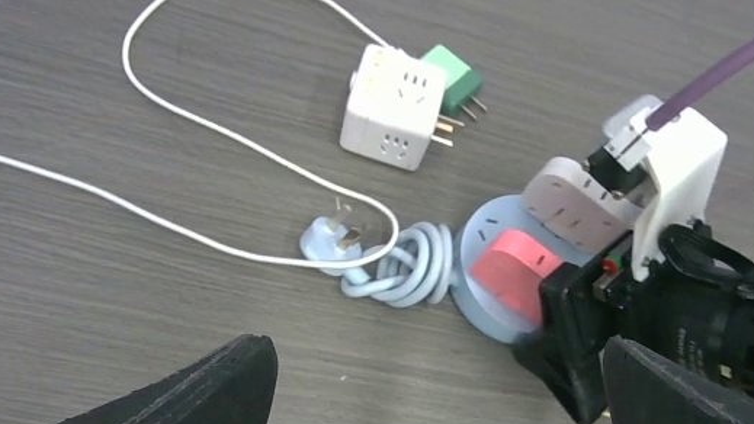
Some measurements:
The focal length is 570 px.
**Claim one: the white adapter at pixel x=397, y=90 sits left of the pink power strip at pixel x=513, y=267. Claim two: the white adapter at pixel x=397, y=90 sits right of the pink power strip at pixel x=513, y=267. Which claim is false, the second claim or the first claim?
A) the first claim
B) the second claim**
B

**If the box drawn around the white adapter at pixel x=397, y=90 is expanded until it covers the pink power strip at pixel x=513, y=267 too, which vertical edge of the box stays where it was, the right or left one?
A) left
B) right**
A

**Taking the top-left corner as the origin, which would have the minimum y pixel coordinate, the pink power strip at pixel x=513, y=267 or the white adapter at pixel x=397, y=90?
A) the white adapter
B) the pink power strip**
A

